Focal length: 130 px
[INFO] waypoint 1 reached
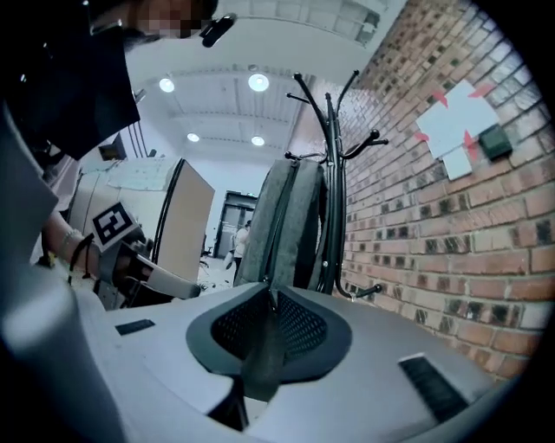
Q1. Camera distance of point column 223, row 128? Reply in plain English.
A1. Point column 223, row 128 appears at a camera distance of 3.96 meters.

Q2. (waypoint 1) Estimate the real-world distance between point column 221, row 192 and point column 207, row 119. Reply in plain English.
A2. The 3D distance between point column 221, row 192 and point column 207, row 119 comes to 2.66 meters.

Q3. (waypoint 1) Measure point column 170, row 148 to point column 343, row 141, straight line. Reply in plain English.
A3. Measured in 3D, the distance from point column 170, row 148 to point column 343, row 141 is 5.19 meters.

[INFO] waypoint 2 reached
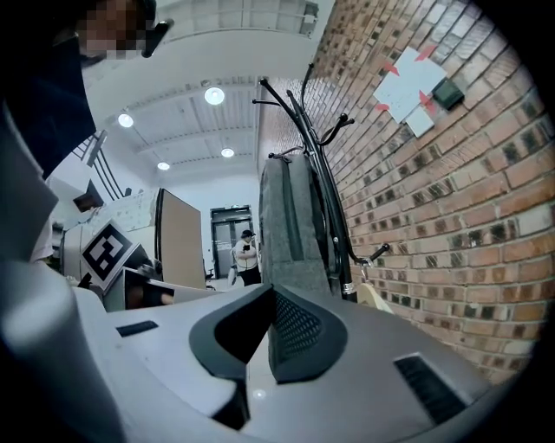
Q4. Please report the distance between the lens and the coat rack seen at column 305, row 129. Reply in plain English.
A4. The coat rack seen at column 305, row 129 has a depth from the camera of 0.35 meters.

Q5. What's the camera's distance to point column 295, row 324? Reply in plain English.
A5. In this image, the depth of point column 295, row 324 is roughly 0.08 meters.

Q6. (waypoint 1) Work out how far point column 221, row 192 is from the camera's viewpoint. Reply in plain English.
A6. Looking through the camera, point column 221, row 192 is about 4.48 meters away.

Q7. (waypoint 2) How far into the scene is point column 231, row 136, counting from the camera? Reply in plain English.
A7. Point column 231, row 136 is at a depth of 3.89 meters.

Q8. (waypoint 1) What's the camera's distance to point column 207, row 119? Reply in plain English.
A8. From the look of it, point column 207, row 119 is 3.48 meters from the camera.

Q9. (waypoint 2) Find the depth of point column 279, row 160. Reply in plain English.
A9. The distance from the camera to point column 279, row 160 is 0.25 meters.

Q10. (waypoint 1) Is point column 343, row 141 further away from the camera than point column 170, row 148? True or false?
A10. False

